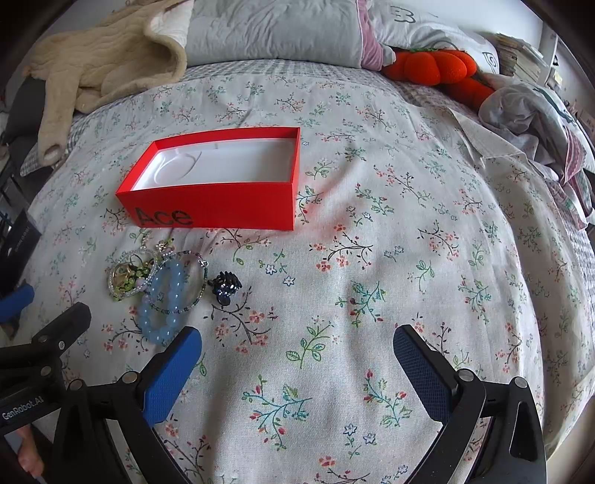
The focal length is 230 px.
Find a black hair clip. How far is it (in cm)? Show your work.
Pixel: (226, 285)
Endpoints: (215, 295), (237, 278)
Apparent span = sqrt((237 - 215)^2 + (295 - 278)^2) = 28 px
Actual span: about 2.1 cm
Distance from the camera = focal length * actual span / apparent span = 230 * 2.1 / 28 = 17.2 cm
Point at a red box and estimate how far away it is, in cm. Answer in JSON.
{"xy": [242, 185], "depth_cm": 16.1}
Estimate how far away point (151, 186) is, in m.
0.198
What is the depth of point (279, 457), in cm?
11.5
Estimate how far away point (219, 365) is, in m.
0.143
